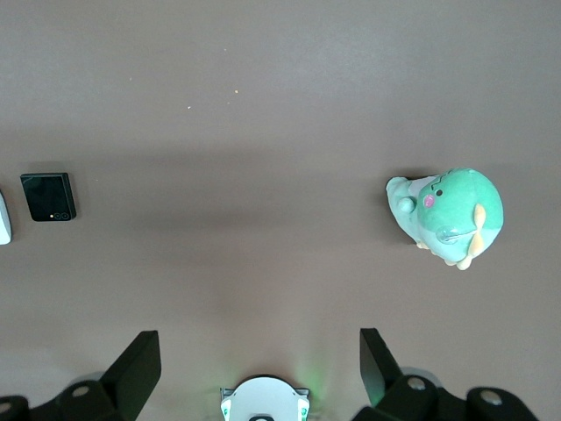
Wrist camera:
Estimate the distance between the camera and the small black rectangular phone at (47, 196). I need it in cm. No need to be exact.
57
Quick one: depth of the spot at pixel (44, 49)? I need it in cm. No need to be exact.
52
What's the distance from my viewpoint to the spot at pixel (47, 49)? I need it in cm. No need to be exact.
52
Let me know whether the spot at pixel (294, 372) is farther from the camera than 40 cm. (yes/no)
yes
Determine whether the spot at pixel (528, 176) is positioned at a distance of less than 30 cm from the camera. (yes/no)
no
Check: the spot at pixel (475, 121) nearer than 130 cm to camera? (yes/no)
yes
